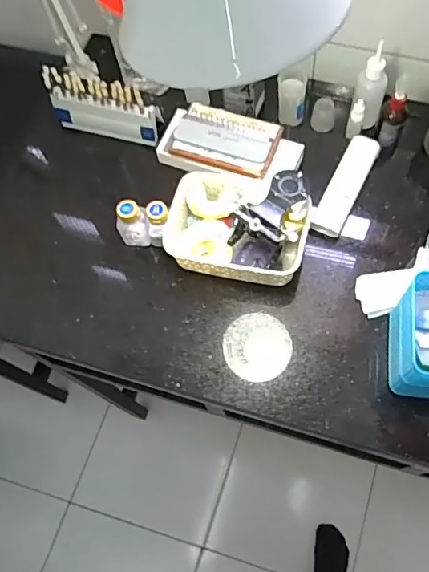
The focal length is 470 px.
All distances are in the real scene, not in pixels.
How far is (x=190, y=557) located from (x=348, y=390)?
0.928 metres

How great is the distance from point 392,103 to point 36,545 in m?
1.540

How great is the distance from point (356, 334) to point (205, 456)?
3.640 ft

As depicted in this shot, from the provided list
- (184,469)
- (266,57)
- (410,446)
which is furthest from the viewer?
(184,469)

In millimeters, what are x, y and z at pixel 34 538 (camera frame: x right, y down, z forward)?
(-559, 794, 1449)

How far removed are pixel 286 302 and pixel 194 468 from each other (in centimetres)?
109.3

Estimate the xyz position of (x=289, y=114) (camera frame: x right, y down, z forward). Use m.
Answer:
(0.129, -0.283, 0.824)

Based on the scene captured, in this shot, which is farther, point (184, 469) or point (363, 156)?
point (184, 469)

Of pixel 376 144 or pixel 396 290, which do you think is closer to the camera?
pixel 396 290

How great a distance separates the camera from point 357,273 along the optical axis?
0.684 m

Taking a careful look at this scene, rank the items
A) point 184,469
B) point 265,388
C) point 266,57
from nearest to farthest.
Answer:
point 266,57 → point 265,388 → point 184,469

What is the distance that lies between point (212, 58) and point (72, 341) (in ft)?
1.514

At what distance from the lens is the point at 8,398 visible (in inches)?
63.61

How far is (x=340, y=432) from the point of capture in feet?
1.953

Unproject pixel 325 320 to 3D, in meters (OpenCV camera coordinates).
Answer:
(0.161, 0.051, 0.663)

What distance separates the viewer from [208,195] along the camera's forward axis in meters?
0.730

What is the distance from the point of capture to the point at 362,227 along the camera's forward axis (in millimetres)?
1361

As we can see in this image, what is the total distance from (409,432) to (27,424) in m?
1.347

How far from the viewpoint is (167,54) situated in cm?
34.8

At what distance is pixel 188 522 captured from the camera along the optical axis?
152.4cm

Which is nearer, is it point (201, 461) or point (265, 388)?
point (265, 388)

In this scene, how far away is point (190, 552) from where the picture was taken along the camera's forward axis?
49.86 inches

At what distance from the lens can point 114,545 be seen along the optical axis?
1.279 metres
